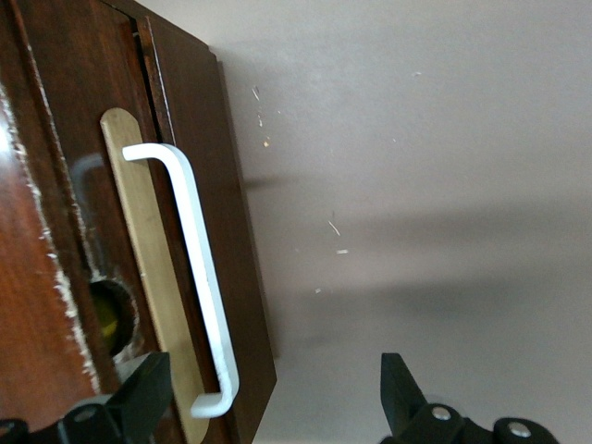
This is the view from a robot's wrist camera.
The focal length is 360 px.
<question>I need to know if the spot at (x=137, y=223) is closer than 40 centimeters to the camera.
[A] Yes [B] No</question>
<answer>A</answer>
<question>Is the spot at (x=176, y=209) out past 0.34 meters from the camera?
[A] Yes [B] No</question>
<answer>B</answer>
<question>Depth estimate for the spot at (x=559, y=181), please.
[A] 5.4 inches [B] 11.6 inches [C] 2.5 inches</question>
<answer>B</answer>
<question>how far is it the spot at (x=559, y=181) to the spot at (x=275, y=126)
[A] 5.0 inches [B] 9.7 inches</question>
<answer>B</answer>
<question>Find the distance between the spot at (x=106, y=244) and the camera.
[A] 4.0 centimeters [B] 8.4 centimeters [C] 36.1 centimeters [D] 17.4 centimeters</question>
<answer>D</answer>
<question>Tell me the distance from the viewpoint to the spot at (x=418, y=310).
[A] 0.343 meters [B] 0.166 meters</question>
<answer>A</answer>
